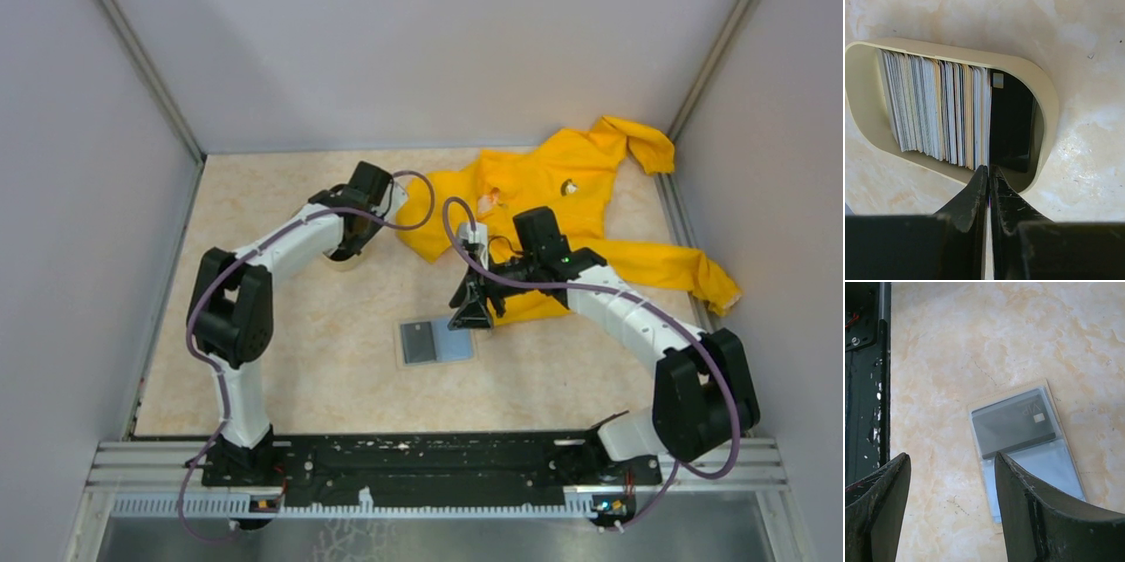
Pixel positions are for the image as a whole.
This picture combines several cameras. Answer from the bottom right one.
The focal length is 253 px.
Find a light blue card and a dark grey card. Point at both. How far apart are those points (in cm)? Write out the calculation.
Light blue card: at (1046, 467), depth ~ 26.7 cm
Dark grey card: at (1013, 423), depth ~ 29.0 cm
Offset in the image plane ~ 5.5 cm
Depth offset = 29.0 - 26.7 = 2.3 cm
Distance = sqrt(offset in the image plane**2 + depth offset**2) = sqrt(5.5**2 + 2.3**2) = 6.0 cm
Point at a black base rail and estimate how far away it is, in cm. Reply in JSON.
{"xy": [857, 398], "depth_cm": 40.3}
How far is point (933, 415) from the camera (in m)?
0.346
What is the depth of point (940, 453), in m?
0.327
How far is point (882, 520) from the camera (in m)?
0.091
